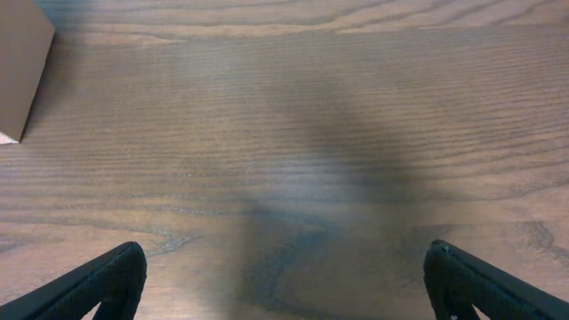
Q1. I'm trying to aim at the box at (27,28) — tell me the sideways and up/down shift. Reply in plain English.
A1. Aiming the tool tip at the box without moving forward requires 8.7 in to the left and 2.8 in up.

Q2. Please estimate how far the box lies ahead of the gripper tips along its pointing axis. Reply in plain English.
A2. The approach depth from the fingertips to the box is about 7.7 in.

